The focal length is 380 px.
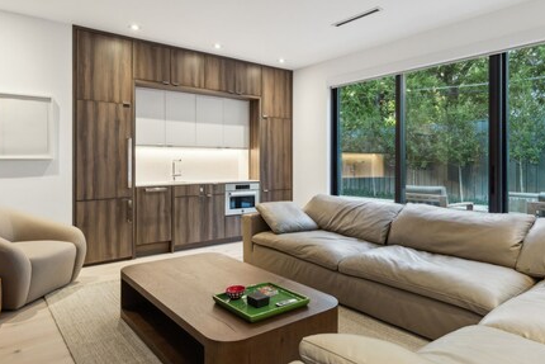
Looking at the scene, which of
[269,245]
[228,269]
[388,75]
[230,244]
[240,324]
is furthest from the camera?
[230,244]

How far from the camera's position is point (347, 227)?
3919mm

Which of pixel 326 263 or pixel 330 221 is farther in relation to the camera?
pixel 330 221

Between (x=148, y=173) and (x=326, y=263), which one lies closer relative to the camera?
(x=326, y=263)

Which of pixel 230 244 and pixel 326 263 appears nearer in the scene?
pixel 326 263

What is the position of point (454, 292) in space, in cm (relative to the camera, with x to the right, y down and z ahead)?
(113, 68, 233)

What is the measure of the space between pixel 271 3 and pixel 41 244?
3.04 m

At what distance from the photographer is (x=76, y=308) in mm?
3266

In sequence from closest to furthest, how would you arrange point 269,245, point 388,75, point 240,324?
point 240,324 → point 269,245 → point 388,75

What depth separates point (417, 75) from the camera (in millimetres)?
4435

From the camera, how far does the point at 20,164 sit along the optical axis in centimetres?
414

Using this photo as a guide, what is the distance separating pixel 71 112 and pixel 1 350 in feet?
8.50

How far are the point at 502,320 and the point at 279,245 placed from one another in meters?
2.21

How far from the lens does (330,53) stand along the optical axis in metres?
5.23

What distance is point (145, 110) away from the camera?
5081mm

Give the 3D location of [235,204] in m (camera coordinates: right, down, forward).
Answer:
(-0.53, 0.32, 5.61)

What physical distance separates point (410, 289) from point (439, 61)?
2.68m

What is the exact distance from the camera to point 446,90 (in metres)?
4.11

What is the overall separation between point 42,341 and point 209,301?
1281mm

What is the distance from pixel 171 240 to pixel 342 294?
2718 mm

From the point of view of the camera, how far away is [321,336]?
1.07 metres

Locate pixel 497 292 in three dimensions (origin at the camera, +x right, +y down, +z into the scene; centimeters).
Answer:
(135, 66, 224)

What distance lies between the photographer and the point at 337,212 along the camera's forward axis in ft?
13.6
